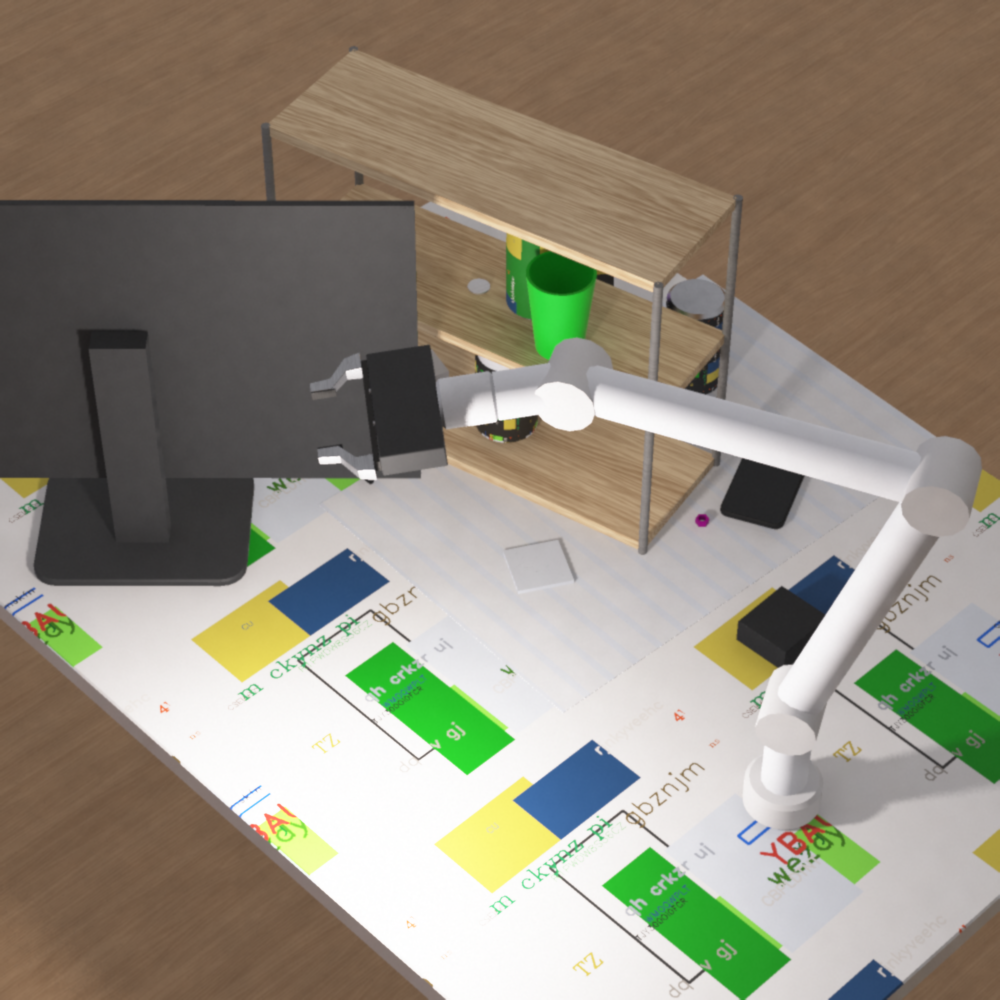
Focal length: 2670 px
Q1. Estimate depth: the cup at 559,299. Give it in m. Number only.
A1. 2.64

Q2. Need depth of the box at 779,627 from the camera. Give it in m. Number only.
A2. 2.67

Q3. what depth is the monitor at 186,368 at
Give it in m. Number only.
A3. 2.64

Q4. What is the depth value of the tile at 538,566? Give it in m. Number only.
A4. 2.76

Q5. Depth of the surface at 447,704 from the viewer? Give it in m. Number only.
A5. 2.64

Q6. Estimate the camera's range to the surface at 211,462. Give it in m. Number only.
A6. 2.73

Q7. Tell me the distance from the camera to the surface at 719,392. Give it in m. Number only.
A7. 2.80

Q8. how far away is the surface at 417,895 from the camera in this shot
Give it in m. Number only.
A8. 2.47

